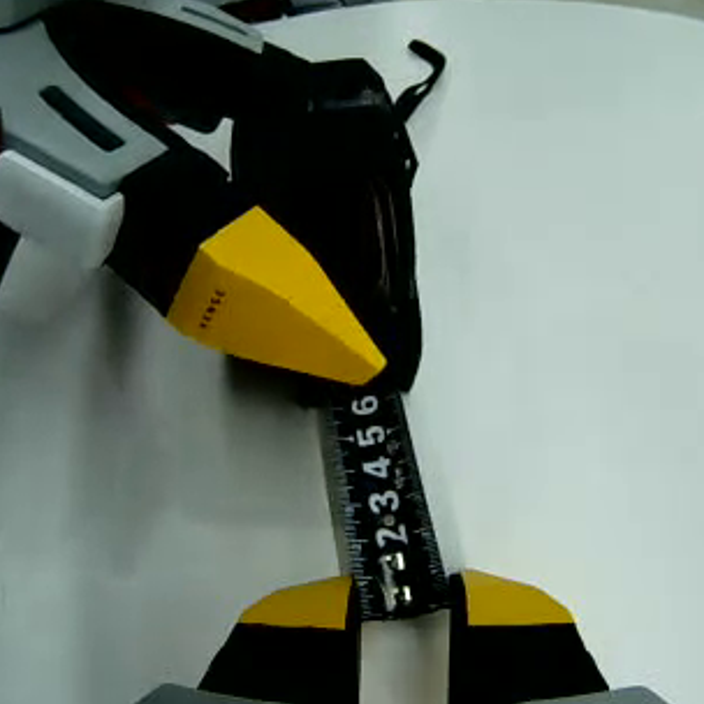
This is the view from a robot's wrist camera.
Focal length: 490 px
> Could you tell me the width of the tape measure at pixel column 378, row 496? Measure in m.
About 0.022 metres.
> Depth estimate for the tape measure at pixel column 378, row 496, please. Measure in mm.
About 117 millimetres.
